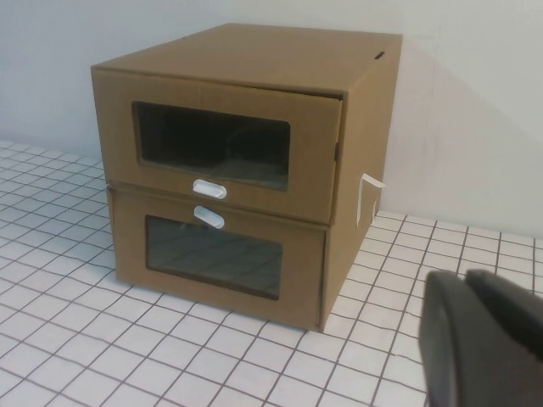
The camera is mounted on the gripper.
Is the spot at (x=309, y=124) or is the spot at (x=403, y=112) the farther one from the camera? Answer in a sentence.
As for the spot at (x=309, y=124) and the spot at (x=403, y=112), the farther away is the spot at (x=403, y=112).
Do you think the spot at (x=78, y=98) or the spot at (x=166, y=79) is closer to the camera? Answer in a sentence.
Out of the spot at (x=78, y=98) and the spot at (x=166, y=79), closest to the camera is the spot at (x=166, y=79).
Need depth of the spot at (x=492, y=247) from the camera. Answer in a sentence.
The photo places the spot at (x=492, y=247) at a depth of 0.751 metres.
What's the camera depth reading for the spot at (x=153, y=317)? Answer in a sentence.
The estimated depth of the spot at (x=153, y=317) from the camera is 0.607 metres.
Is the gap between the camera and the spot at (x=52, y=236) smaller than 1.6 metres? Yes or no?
yes
